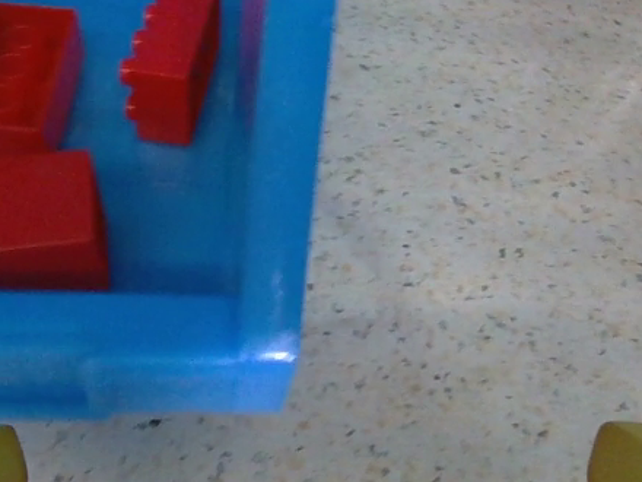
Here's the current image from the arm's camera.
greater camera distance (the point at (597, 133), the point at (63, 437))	point at (597, 133)
